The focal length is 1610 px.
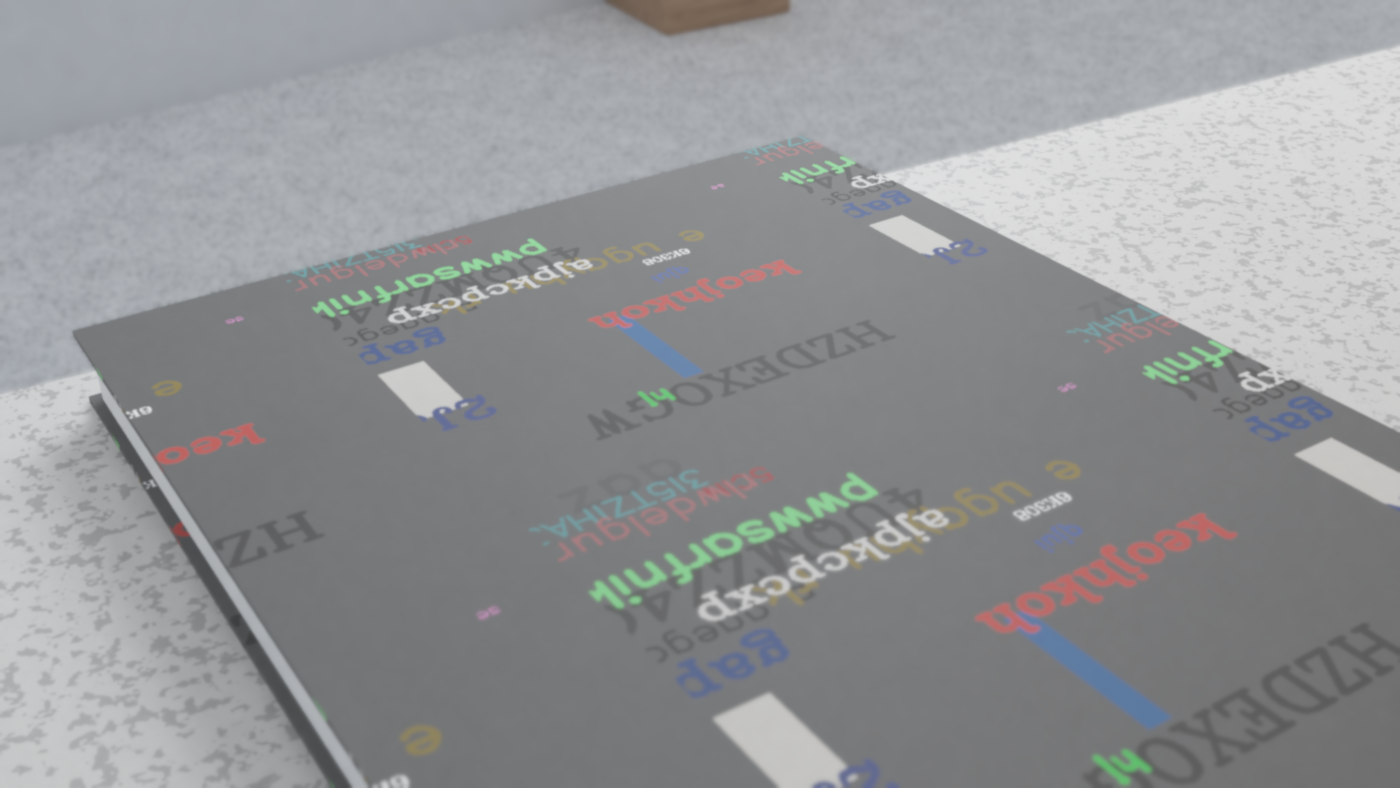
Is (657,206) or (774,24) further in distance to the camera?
(774,24)

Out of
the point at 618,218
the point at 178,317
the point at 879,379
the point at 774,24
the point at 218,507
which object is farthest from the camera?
the point at 774,24

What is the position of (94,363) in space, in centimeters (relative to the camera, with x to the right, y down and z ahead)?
(-7.8, -0.4, 20.8)

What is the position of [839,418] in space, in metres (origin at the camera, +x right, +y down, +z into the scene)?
(0.016, 0.003, 0.191)

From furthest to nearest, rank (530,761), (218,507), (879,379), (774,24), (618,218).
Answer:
1. (774,24)
2. (618,218)
3. (879,379)
4. (218,507)
5. (530,761)

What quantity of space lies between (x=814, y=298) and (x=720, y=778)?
9.2 cm

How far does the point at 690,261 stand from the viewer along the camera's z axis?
229mm

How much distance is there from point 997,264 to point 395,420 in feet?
0.285

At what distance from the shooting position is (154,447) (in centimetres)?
18.9

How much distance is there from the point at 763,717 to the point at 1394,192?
7.02 inches

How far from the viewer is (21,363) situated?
5.905ft

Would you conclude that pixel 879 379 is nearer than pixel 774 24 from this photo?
Yes

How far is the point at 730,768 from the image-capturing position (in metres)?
0.140

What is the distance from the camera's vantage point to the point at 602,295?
22.1 cm

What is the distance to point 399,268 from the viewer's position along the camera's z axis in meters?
0.230

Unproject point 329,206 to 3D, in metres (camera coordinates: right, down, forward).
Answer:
(-0.496, -0.251, 2.160)

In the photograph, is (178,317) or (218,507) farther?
(178,317)

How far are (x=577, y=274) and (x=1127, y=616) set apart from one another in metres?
0.099

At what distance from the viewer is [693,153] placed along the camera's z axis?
228.7 cm

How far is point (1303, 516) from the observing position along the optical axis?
170 mm

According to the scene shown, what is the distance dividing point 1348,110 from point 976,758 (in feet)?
0.687

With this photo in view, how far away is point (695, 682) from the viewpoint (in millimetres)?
150

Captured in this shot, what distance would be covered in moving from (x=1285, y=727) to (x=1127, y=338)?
0.239 ft
